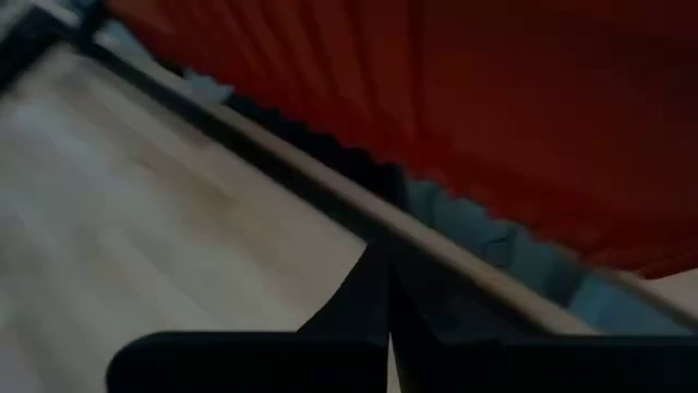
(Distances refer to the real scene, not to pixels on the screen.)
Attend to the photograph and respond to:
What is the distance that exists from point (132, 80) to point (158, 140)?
0.400 ft

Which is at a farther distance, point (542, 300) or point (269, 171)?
point (269, 171)

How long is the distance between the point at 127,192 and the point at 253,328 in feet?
0.727

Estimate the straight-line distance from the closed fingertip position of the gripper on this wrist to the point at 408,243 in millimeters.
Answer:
205

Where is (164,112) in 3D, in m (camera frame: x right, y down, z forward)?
(-0.232, -0.106, 0.433)

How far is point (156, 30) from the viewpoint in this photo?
0.331 metres

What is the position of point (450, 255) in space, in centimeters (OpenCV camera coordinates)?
(8.3, 4.8, 29.9)

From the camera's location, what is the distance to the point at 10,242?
394 millimetres

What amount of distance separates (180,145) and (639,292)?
1.486ft

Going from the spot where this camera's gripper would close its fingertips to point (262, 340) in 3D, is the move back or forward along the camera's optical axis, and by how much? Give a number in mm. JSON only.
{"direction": "back", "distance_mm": 74}

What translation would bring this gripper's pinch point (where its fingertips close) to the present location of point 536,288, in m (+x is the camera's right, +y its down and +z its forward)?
(0.133, 0.052, 0.167)

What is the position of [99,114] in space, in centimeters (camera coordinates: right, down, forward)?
(-32.8, -11.0, 45.4)

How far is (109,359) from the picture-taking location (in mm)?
318

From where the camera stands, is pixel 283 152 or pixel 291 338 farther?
pixel 283 152

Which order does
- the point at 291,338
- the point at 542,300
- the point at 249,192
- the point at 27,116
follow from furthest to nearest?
the point at 27,116 > the point at 249,192 > the point at 542,300 > the point at 291,338

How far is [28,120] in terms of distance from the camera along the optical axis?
475mm

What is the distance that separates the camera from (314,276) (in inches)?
12.43

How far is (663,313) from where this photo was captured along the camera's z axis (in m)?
0.247

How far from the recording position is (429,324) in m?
0.062

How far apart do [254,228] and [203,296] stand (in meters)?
0.077

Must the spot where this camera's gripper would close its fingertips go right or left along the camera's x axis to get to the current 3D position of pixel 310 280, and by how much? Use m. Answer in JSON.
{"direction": "left", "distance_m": 0.048}

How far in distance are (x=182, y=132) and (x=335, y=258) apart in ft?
0.804

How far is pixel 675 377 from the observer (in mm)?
36

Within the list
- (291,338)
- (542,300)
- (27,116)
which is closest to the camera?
(291,338)

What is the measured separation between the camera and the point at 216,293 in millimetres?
325

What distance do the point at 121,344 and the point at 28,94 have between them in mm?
415

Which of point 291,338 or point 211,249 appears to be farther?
point 211,249
